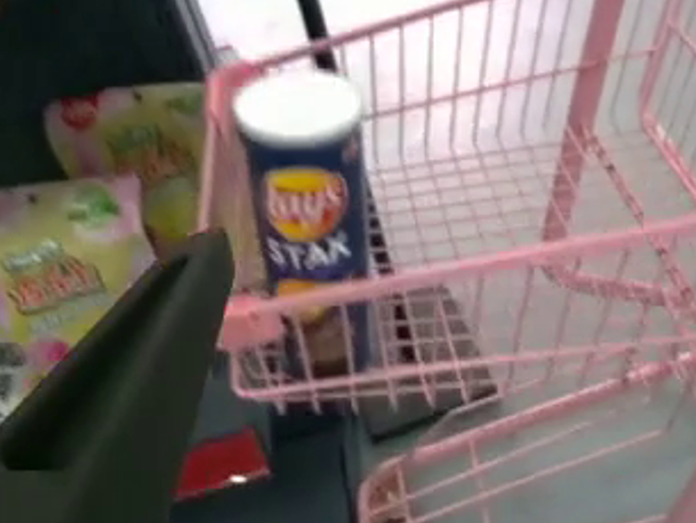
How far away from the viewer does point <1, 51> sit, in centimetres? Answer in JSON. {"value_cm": 70.8}
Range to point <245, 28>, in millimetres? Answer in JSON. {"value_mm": 2218}
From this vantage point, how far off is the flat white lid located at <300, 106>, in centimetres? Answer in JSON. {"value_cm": 40.3}
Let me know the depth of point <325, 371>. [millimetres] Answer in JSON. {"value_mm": 510}
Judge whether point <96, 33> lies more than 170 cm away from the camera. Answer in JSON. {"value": false}
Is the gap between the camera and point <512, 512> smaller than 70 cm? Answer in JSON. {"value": false}
